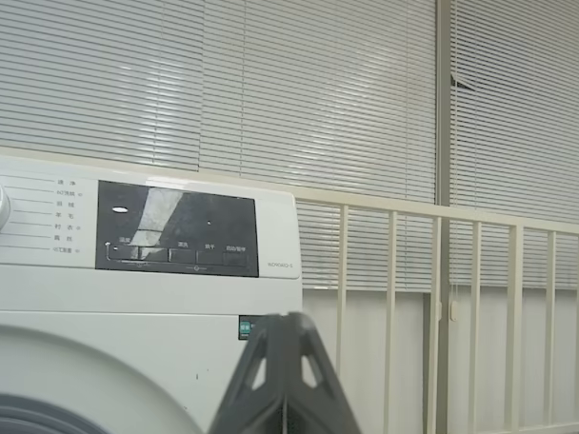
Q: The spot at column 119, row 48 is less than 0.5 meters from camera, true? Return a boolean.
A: false
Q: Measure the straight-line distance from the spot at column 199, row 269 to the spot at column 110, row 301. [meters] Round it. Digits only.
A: 0.08
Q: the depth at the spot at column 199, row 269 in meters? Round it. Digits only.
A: 0.41
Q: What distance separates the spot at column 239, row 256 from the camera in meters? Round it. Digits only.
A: 0.43
